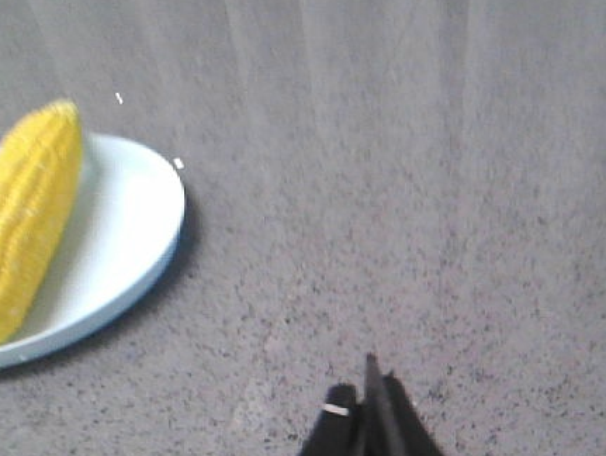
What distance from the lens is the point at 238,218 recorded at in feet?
1.347

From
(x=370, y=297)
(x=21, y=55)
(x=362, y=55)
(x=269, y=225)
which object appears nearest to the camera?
(x=370, y=297)

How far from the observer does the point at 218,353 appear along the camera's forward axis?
32.9 cm

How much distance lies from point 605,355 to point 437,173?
0.161 meters

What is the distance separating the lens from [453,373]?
0.303 meters

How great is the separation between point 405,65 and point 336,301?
0.865 feet

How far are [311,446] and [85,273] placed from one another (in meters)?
0.316

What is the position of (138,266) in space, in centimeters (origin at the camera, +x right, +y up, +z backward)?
(-8.7, -2.1, -37.8)

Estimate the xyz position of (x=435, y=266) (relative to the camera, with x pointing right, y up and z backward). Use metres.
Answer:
(0.069, -0.020, -0.359)

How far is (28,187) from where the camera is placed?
372 millimetres

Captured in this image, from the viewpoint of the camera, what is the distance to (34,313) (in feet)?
1.195

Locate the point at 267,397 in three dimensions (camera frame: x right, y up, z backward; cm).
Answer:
(-1.5, -7.5, -30.5)

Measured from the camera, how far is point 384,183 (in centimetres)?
42.2

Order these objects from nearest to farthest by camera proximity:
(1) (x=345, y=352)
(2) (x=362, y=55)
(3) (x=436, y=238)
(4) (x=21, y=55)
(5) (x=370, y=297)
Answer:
(1) (x=345, y=352) < (5) (x=370, y=297) < (3) (x=436, y=238) < (2) (x=362, y=55) < (4) (x=21, y=55)

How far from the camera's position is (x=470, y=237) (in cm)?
37.5

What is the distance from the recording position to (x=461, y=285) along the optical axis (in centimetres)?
34.6

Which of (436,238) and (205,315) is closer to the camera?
(205,315)

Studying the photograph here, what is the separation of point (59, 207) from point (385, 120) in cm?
22.0

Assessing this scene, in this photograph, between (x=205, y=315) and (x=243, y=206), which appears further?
(x=243, y=206)

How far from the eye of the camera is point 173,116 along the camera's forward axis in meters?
0.517

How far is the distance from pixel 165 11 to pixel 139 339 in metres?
0.423

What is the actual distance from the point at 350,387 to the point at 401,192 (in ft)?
1.027
